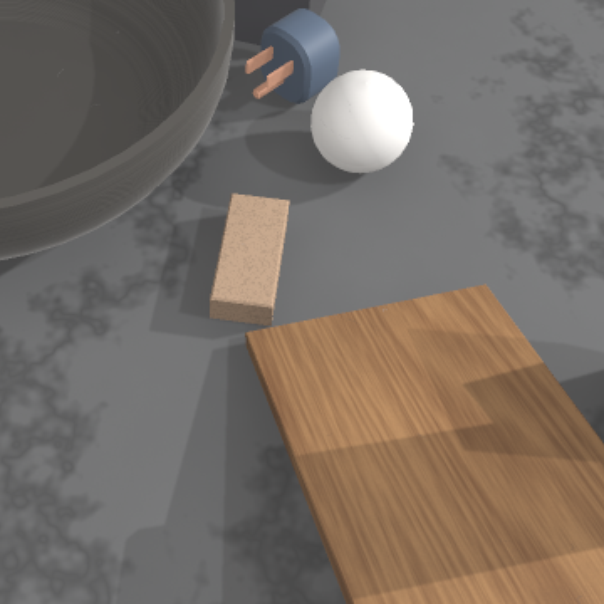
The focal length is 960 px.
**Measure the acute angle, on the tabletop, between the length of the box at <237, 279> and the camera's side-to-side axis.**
84°

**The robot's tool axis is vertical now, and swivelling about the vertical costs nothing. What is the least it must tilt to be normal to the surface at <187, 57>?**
47°

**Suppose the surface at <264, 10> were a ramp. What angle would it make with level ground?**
90°

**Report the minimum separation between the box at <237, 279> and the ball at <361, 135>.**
3 centimetres

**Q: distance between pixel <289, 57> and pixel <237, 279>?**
11 centimetres

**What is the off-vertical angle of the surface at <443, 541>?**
74°

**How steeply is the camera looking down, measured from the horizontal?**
54°

